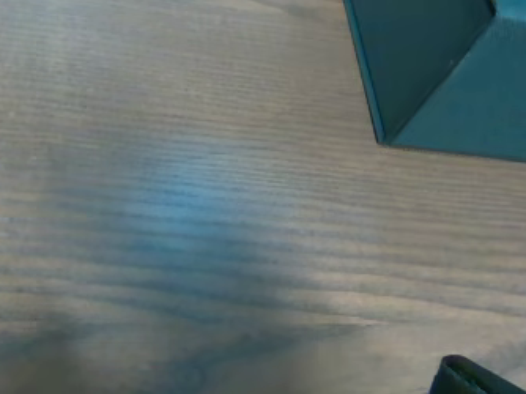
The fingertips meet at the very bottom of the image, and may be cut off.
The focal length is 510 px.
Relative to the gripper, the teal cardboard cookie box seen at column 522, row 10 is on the right.
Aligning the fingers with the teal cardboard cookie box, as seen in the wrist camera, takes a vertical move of 5.3 centimetres up.
